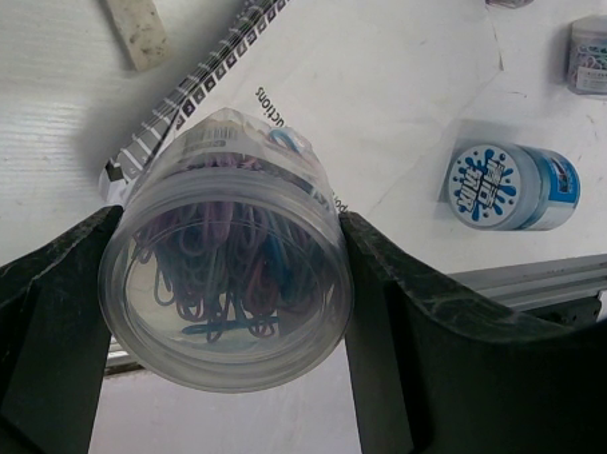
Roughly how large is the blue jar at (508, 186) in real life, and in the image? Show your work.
Physical size ≈ 9.1 cm
Edges: (447, 186), (579, 186)
Apparent size = 579 - 447 = 132 px
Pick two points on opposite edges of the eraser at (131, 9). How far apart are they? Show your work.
Physical size ≈ 2.1 cm
Edges: (111, 19), (151, 0)
Apparent size = sqrt((151 - 111)^2 + (19 - 0)^2) = 44 px
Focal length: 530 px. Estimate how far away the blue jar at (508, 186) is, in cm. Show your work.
Distance = focal length * physical size / apparent size = 530 * 9.1 / 132 = 36.5 cm
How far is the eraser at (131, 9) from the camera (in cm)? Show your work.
Distance = focal length * physical size / apparent size = 530 * 2.1 / 44 = 25.3 cm
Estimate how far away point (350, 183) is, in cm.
34.6
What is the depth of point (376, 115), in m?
0.33
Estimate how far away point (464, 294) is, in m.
0.09
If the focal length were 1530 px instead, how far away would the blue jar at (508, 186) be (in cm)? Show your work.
Distance = focal length * physical size / apparent size = 1530 * 9.1 / 132 = 105.5 cm
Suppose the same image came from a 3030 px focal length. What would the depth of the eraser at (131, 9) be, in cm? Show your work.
Distance = focal length * physical size / apparent size = 3030 * 2.1 / 44 = 144.6 cm
